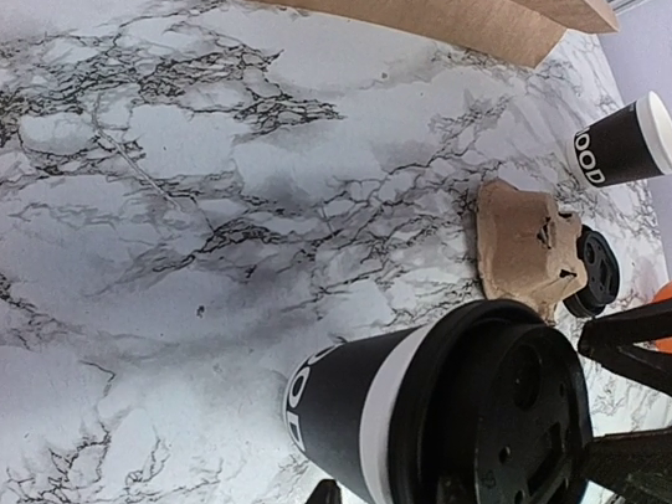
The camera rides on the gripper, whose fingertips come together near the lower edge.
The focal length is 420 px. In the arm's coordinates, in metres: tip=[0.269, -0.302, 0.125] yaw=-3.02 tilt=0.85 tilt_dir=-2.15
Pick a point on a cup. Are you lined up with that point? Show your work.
Cup: at (630, 145)
Where the gripper would land if lowered vertically: (389, 495)
Error right in the image ~ 0.313 m
Error up in the image ~ 0.216 m
Image right, in the arm's axes = (cos(yaw), sin(yaw)) = (cos(-3.02), sin(-3.02)) = (-0.993, -0.121)
Image up, in the arm's axes = (-sin(yaw), cos(yaw)) = (0.121, -0.993)
Move = error right * image right + error up * image up = 0.313 * (-0.993, -0.121) + 0.216 * (0.121, -0.993) = (-0.285, -0.252) m
Target = tip + move = (0.269, -0.302) + (-0.285, -0.252) = (-0.016, -0.554) m
Distance to move = sqrt((-0.285)**2 + (-0.252)**2) = 0.380 m
Lined up (within 0.02 m)? 0.380 >= 0.02, so no
